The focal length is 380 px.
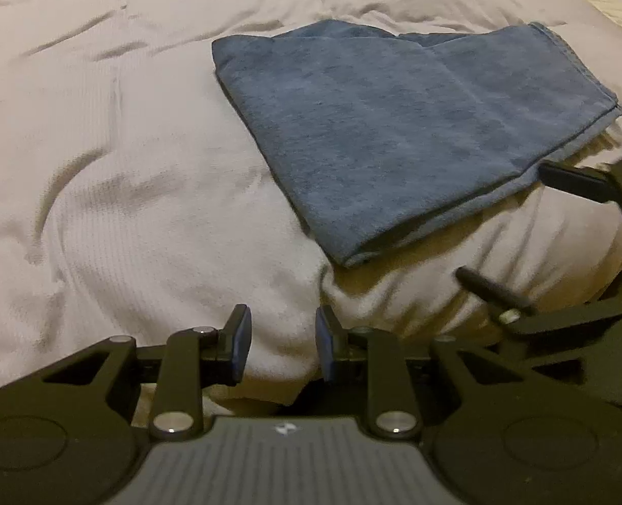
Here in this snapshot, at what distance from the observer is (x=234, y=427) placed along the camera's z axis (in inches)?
2.50

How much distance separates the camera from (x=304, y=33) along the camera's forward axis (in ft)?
1.07

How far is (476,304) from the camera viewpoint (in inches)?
9.69

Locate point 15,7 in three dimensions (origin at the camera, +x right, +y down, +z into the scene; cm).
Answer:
(-49.1, -40.6, 40.1)

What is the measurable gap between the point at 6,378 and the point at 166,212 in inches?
5.24

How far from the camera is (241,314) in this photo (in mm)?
128

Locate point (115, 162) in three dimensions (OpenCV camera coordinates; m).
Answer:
(-0.126, -0.057, 0.223)

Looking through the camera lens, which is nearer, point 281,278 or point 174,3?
point 281,278

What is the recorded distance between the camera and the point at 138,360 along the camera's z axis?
93 millimetres

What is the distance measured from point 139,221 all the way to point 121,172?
39 mm

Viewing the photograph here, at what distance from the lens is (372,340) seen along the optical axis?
104mm

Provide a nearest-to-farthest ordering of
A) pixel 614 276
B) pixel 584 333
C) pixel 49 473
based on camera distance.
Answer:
pixel 49 473 → pixel 584 333 → pixel 614 276

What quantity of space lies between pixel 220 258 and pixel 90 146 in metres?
0.13

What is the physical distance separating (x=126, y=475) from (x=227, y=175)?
0.679ft

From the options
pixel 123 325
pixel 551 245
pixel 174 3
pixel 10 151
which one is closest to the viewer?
pixel 123 325

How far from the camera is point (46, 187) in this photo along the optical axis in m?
0.20

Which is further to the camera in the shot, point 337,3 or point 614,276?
point 337,3

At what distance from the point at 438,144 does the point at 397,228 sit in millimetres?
100

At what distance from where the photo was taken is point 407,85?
0.31 meters

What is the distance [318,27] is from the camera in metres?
0.34

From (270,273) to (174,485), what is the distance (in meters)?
0.16

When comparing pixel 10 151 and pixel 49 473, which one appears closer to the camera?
pixel 49 473

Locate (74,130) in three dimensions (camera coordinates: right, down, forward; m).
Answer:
(-0.176, -0.090, 0.239)
